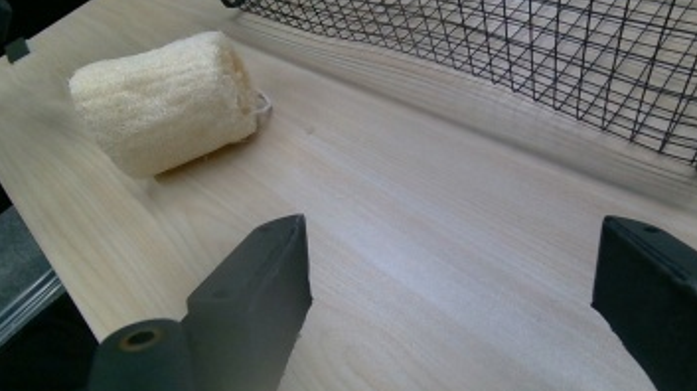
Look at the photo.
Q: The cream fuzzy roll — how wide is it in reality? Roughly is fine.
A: The cream fuzzy roll: about 6 centimeters.
